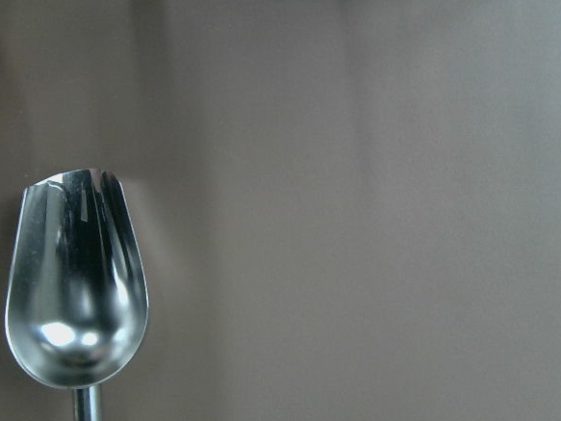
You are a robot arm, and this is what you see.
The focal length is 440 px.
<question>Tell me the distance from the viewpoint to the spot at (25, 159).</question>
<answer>About 32.4 cm.</answer>
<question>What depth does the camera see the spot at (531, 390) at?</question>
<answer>The camera is 33.4 cm from the spot at (531, 390).</answer>
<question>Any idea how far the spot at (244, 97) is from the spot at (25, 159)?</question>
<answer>16.8 cm</answer>
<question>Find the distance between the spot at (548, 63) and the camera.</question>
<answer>Its depth is about 31.8 cm.</answer>
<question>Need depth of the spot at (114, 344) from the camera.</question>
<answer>That's 29.9 cm.</answer>
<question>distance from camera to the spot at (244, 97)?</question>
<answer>Roughly 32.1 cm.</answer>
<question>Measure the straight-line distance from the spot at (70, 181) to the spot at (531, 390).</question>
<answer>Looks like 36.7 cm.</answer>
